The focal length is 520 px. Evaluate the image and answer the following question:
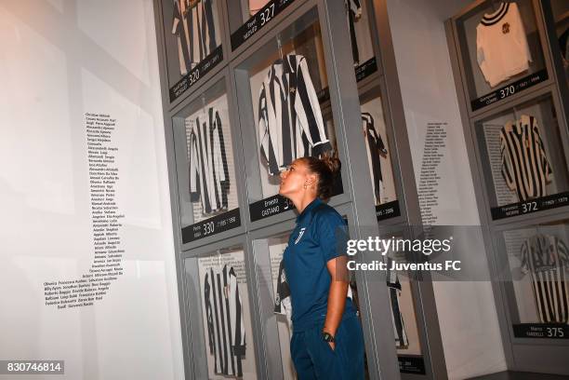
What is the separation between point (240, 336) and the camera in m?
3.38

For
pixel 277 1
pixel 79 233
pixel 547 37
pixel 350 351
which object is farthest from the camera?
pixel 547 37

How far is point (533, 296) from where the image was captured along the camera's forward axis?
4.39m

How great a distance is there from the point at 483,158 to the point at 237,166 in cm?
266

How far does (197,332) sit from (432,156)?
2.43 m

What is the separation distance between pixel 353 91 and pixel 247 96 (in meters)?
1.00

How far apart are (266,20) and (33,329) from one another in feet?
8.12

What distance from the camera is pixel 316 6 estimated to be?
257 cm

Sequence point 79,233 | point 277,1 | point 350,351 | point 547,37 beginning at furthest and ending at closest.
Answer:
1. point 547,37
2. point 79,233
3. point 277,1
4. point 350,351

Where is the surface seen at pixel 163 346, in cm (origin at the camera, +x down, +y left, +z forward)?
(116, 90, 384)

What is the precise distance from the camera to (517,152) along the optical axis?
467cm

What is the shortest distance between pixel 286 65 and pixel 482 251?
2.74m

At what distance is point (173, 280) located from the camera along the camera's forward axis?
3.98 m

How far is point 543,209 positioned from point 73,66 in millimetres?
3876

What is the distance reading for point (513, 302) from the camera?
14.8ft

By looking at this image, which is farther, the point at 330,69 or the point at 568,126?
the point at 568,126

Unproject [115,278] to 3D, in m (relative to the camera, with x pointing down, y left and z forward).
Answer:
(0.64, 1.23, 3.74)

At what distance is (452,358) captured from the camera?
4074 millimetres

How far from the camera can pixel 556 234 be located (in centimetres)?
420

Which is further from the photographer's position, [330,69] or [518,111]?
[518,111]

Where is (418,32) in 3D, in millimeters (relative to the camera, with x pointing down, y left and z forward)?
(-1435, -1223, 4691)

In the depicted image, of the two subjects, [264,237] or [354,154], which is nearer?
[354,154]

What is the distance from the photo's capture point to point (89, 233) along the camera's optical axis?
3689 mm
